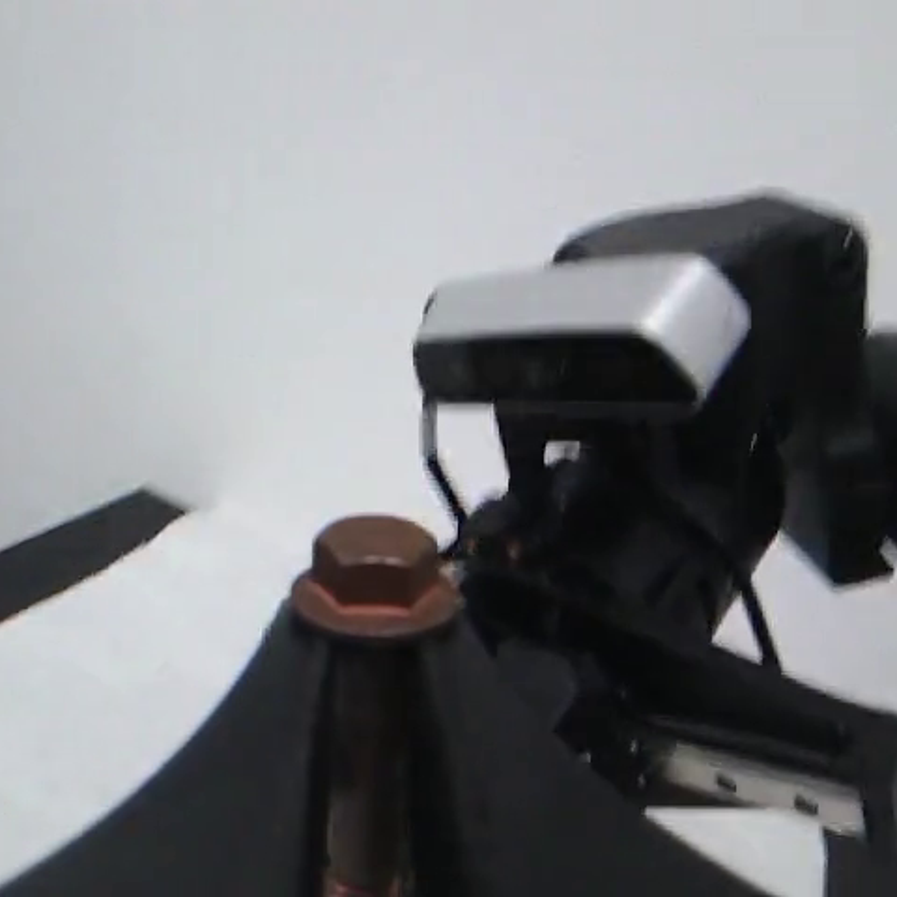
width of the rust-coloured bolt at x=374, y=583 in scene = 1.9 centimetres
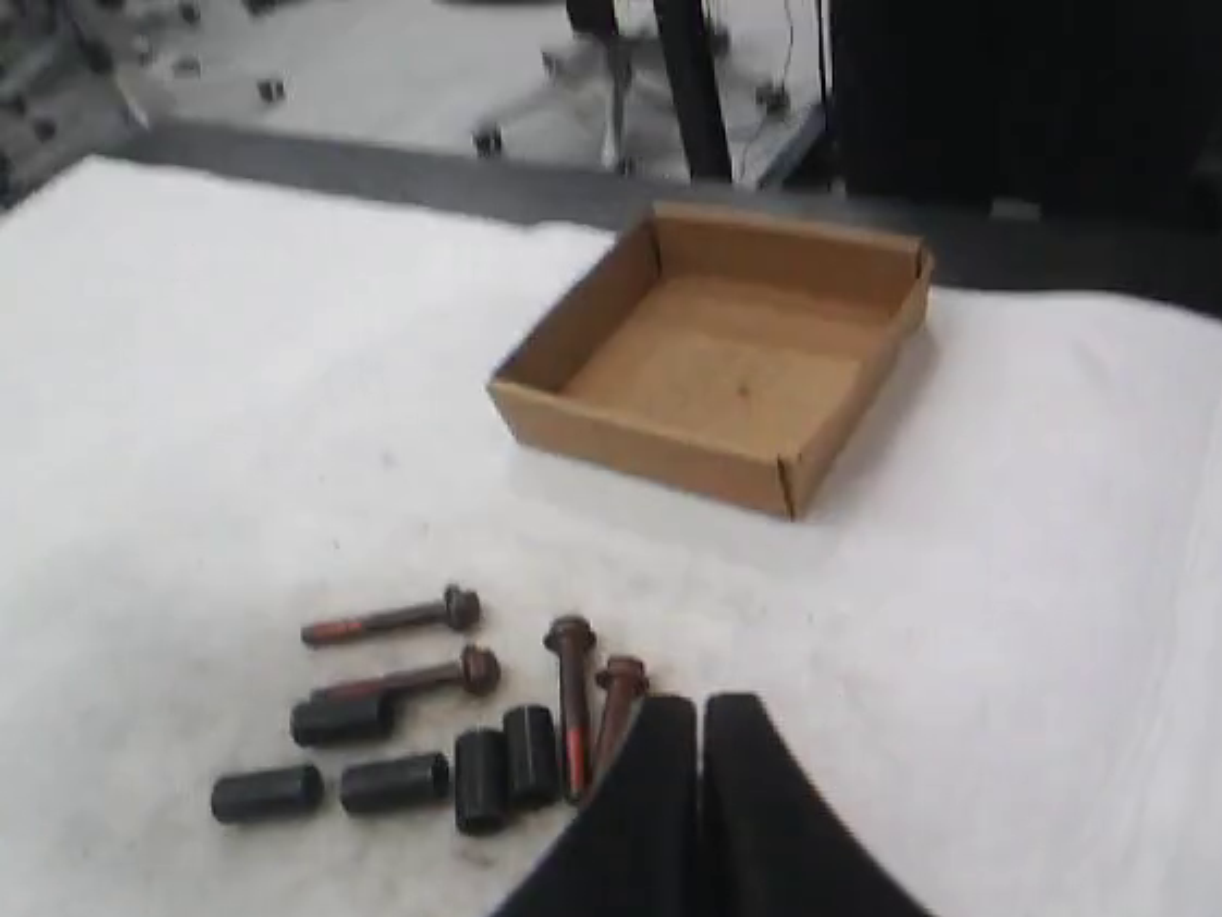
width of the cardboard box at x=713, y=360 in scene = 16.2 centimetres
